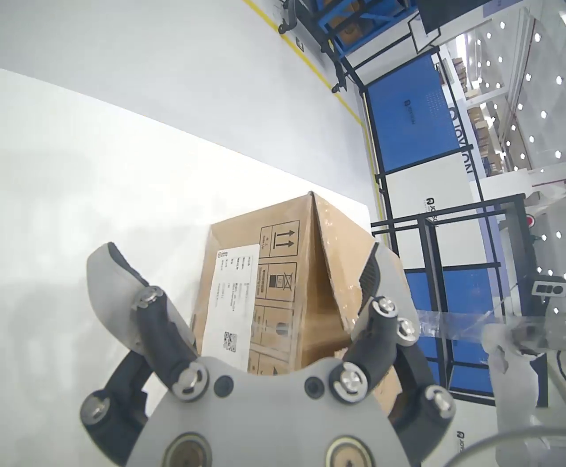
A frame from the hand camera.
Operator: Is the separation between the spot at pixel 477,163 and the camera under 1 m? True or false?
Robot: false
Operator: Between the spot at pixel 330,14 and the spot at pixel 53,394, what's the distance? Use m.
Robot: Just about 3.19 m.
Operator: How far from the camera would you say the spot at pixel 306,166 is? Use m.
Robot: Approximately 1.76 m.
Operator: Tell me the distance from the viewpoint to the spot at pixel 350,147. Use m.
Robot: The spot at pixel 350,147 sits about 2.53 m away.
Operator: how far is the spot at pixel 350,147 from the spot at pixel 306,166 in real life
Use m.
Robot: Roughly 1.14 m.
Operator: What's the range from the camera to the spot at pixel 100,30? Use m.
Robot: Around 0.75 m.
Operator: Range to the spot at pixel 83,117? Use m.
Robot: About 0.20 m from the camera.
